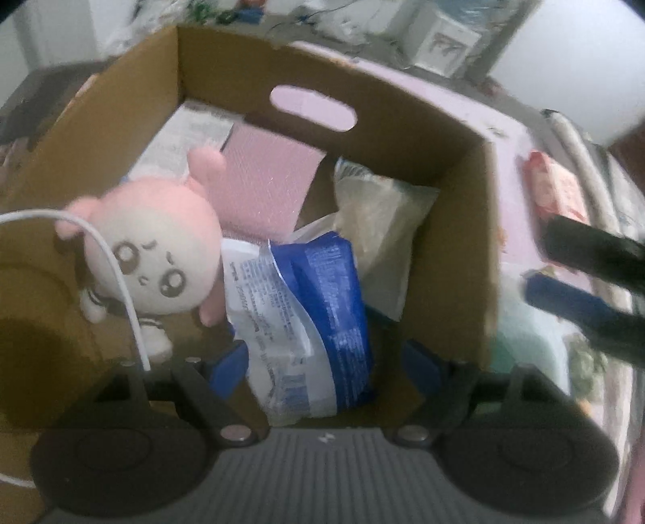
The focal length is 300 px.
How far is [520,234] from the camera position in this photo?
1.136 feet

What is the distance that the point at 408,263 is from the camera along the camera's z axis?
241 mm

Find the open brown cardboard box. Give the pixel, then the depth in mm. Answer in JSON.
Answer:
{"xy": [121, 121], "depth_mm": 168}

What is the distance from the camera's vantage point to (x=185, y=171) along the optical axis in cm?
22.3

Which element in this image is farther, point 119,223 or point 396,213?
point 396,213

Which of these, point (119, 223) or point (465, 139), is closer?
point (119, 223)

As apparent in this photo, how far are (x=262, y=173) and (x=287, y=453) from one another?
0.713 feet

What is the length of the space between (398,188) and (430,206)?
3.4cm

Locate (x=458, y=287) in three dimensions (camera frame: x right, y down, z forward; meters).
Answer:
(0.084, 0.007, 0.177)

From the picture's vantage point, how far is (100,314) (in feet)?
0.57

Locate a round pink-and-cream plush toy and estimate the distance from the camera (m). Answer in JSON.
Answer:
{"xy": [157, 258], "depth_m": 0.147}

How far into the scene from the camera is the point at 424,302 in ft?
0.68

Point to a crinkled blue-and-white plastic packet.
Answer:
(305, 323)

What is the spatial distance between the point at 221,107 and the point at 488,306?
0.28 metres

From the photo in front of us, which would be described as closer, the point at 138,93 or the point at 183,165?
the point at 138,93

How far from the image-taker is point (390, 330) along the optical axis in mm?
235

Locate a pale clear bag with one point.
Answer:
(379, 225)

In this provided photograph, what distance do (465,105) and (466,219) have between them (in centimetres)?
36.4

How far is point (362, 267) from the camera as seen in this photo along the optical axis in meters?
0.23

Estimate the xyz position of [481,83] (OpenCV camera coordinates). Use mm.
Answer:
(938, -1157, 1354)

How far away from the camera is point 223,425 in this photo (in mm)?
63
